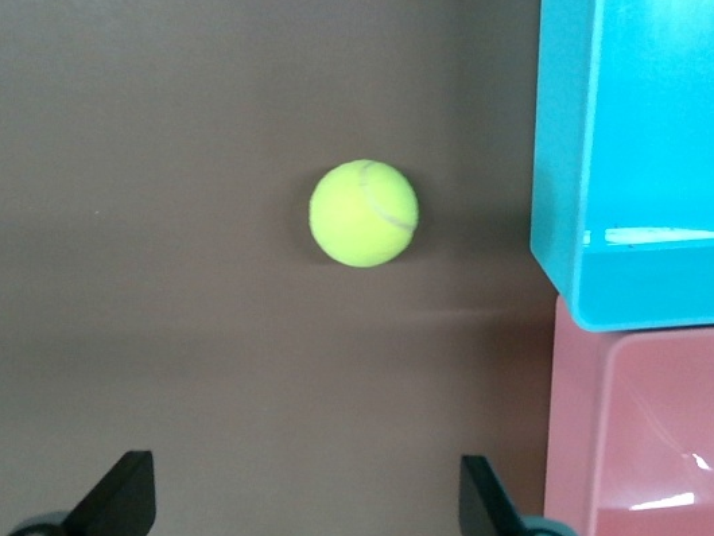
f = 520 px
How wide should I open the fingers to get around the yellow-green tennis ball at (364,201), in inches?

roughly 2.6 in

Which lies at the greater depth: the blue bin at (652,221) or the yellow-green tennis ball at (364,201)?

the blue bin

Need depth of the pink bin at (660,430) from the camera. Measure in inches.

roughly 16.6 in

